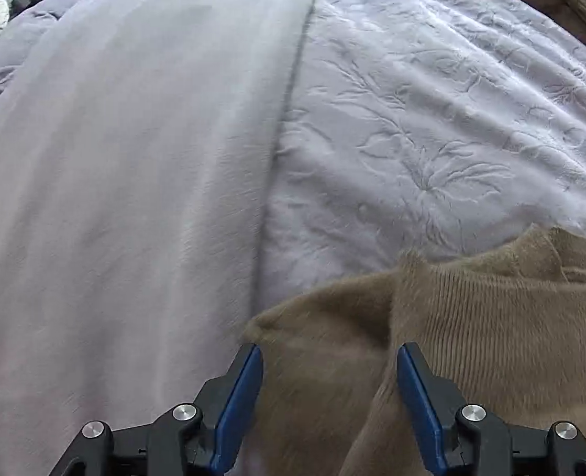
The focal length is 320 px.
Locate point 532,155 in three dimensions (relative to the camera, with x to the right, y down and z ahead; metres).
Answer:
(0.165, -0.062, 0.174)

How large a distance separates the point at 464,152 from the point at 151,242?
18.9cm

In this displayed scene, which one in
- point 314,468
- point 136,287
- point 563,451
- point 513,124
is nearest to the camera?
point 563,451

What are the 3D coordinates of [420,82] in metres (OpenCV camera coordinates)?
(0.093, -0.120, 0.210)

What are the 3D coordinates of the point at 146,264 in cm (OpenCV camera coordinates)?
(-7.2, 1.2, 14.4)

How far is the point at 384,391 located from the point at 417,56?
0.258m

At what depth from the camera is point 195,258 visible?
14.3 centimetres

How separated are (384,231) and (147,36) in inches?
12.12

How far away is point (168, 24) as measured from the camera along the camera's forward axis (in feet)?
0.886

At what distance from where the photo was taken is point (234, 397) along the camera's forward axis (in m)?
0.082

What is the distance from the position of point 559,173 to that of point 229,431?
0.246 metres

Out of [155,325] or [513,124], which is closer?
[155,325]

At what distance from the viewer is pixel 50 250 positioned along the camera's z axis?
152 millimetres

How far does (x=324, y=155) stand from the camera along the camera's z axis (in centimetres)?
17.8

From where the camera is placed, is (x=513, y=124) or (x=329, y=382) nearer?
(x=329, y=382)

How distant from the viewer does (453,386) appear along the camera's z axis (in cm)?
7.8

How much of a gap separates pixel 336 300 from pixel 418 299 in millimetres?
36

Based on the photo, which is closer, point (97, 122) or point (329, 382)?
point (329, 382)

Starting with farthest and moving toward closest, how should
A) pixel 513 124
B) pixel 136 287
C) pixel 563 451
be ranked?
pixel 513 124 > pixel 136 287 > pixel 563 451

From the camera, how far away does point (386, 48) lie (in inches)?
9.30

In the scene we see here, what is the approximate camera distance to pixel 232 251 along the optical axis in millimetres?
145

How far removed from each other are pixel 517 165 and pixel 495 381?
5.59 inches

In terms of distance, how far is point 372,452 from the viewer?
0.099 m
